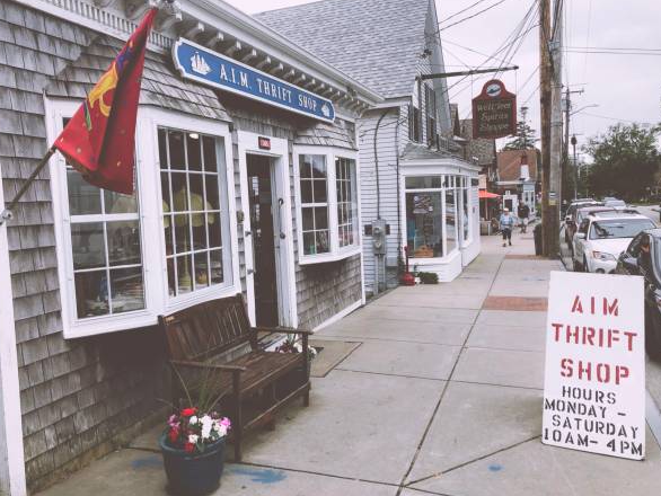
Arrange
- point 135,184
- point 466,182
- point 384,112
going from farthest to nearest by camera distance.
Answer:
point 466,182, point 384,112, point 135,184

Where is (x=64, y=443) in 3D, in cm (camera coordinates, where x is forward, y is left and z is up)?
(405, 193, -142)

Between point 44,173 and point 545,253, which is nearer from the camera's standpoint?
point 44,173

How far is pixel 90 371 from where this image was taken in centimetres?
432

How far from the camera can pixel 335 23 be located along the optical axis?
56.1 feet

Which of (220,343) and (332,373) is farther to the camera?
(332,373)

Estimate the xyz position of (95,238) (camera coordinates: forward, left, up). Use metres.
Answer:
(4.43, 1.86, 0.08)

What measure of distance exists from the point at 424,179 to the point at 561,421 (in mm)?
10362

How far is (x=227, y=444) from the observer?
4514 millimetres

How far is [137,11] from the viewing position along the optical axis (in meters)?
4.91

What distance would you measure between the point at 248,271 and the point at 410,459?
126 inches

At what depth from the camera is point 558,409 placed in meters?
4.48

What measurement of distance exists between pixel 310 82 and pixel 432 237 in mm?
6975

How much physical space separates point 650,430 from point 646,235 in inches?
169

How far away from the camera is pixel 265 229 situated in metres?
7.93

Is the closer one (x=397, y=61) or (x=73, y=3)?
(x=73, y=3)

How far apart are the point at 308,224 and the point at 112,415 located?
4490 millimetres

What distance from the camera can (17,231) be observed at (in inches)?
149

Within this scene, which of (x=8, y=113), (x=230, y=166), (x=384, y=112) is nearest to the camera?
(x=8, y=113)

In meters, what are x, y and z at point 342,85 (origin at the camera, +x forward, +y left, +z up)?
(9.49, -0.20, 2.76)

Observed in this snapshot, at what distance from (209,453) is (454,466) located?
5.81ft

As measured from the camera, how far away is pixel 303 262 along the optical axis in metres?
8.15

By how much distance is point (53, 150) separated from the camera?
11.1 feet
